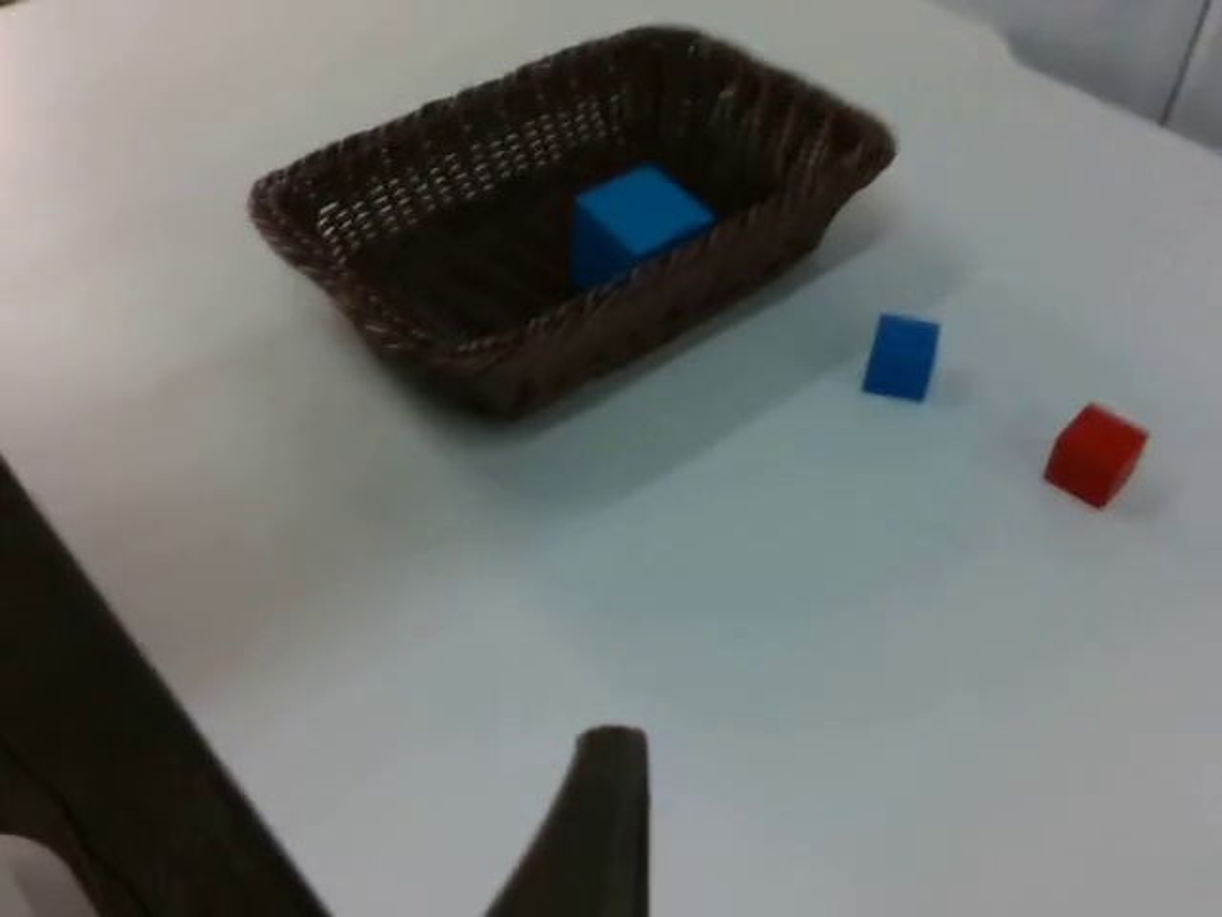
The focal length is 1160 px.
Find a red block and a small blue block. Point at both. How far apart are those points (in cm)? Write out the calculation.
Red block: at (1095, 455), depth ≈ 50.6 cm
Small blue block: at (898, 360), depth ≈ 55.1 cm
Gap across the image ≈ 8.7 cm
Depth gap = 55.1 - 50.6 = 4.5 cm
Distance = √(gap across the image² + depth gap²) = √(8.7² + 4.5²) = 9.8 cm
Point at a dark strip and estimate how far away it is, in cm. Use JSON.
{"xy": [79, 767], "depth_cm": 122.5}
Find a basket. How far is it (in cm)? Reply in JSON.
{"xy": [476, 363], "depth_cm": 48.2}
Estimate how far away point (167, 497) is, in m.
0.517
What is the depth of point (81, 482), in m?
0.523
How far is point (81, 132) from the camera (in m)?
0.721
